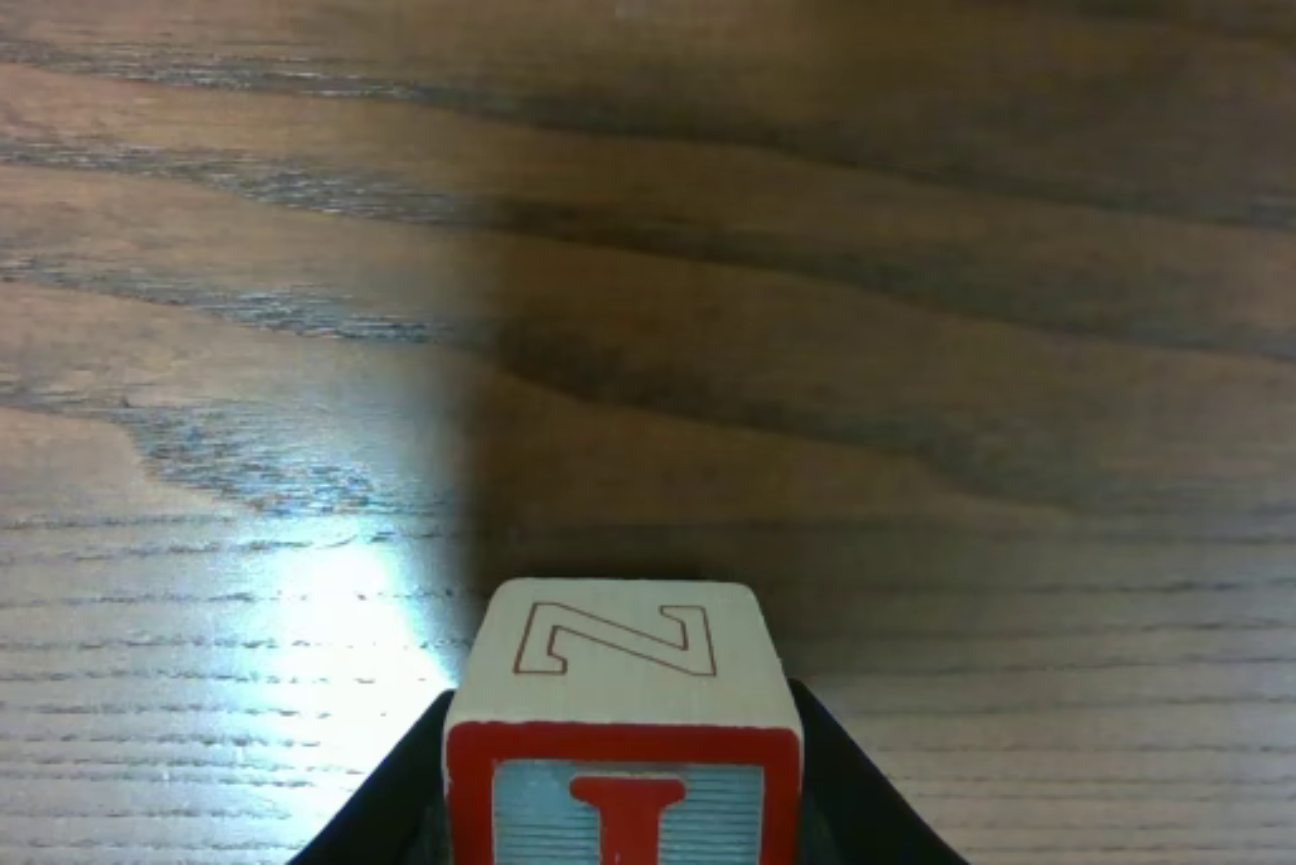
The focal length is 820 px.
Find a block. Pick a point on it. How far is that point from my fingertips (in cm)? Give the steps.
Where the fingertips would meet: pixel (605, 750), depth: about 9.5 cm
Block: pixel (624, 719), depth: about 6.9 cm
Ahead = object depth - fingertip depth = 6.9 - 9.5 = -2.6 cm
Right of the fingertips: about 0.2 cm
Down from the fingertips: about -1.2 cm
Total distance = sqrt(ahead^2 + right^2 + down^2) = sqrt((-2.6)^2 + 0.2^2 + (-1.2)^2) = 2.9 cm
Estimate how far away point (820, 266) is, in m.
0.090
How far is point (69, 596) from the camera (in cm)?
10.0
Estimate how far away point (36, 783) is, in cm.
10.7
